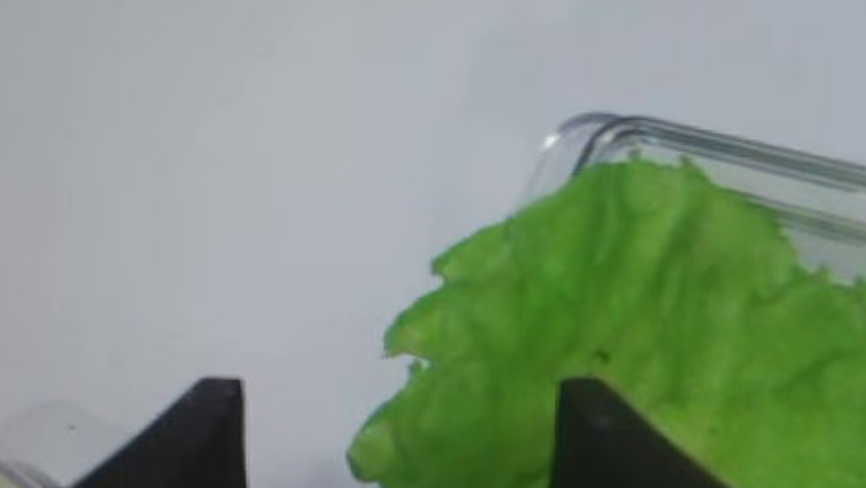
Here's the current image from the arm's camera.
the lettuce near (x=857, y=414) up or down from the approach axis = Down.
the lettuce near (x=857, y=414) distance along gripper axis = 4.5 centimeters.
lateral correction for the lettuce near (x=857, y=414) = Right.
